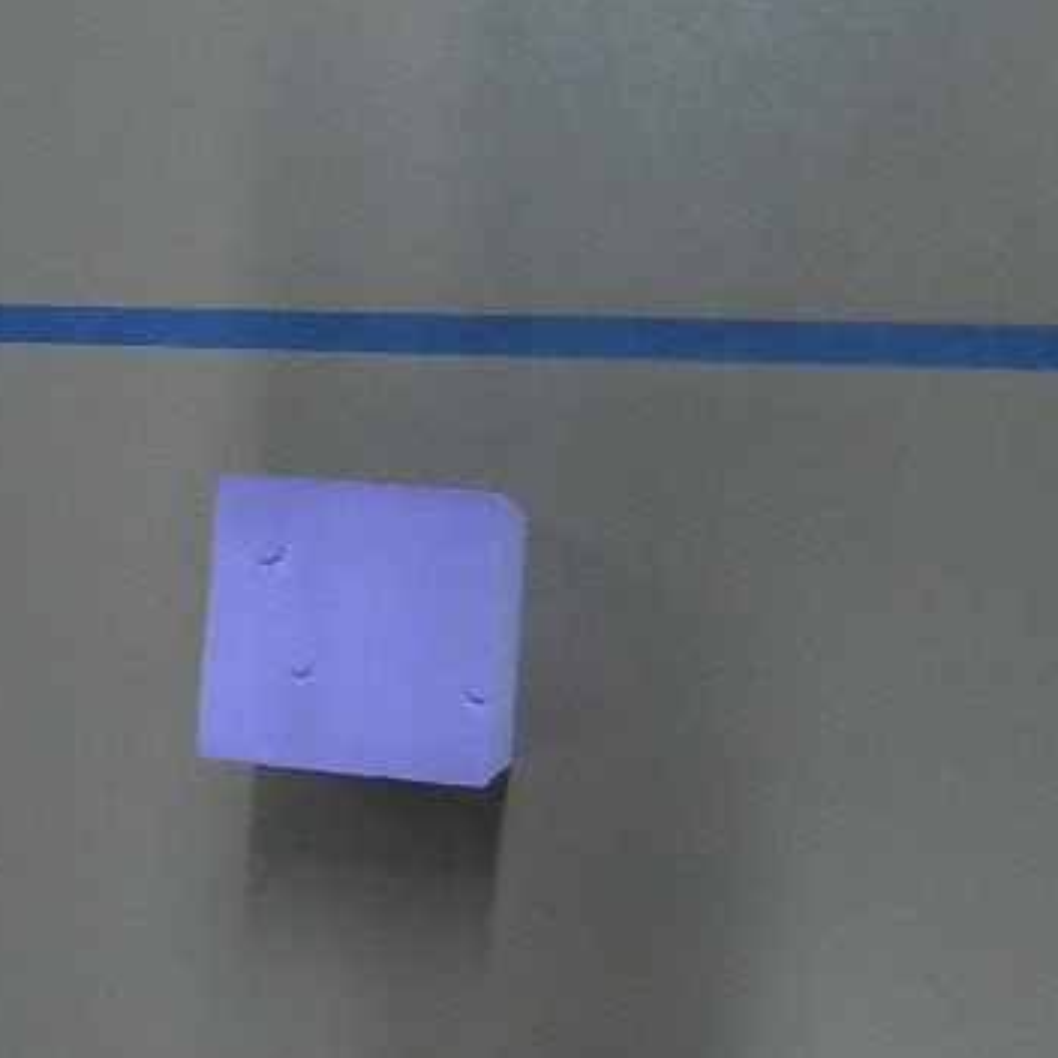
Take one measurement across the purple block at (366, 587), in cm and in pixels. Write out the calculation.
Physical size ≈ 5.9 cm
Edge pixels: (352, 770), (375, 485)
Size in the image = √((375 - 352)² + (770 - 485)²) = 286 px
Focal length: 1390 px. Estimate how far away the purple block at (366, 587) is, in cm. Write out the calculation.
Depth = focal length · physical size / size in the image = 1390 · 5.9 / 286 = 28.7 cm
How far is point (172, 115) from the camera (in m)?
0.358
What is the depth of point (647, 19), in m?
0.334
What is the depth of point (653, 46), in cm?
33.4
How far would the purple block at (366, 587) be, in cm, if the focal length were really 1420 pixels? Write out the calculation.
Depth = focal length · physical size / size in the image = 1420 · 5.9 / 286 = 29.3 cm
